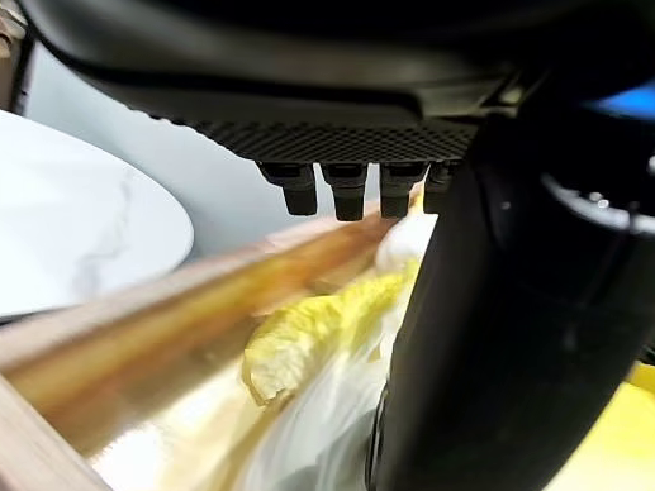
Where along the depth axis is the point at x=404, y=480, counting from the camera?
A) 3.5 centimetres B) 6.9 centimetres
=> B
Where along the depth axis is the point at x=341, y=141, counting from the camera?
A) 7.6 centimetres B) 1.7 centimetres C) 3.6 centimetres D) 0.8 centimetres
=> A
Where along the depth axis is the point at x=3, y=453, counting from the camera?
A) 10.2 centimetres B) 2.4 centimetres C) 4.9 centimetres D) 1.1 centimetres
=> A
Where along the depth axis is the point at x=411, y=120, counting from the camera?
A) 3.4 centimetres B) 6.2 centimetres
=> B
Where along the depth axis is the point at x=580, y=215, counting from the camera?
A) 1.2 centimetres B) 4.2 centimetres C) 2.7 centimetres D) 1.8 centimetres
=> B
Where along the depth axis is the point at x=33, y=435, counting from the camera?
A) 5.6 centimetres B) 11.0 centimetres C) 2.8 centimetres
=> B
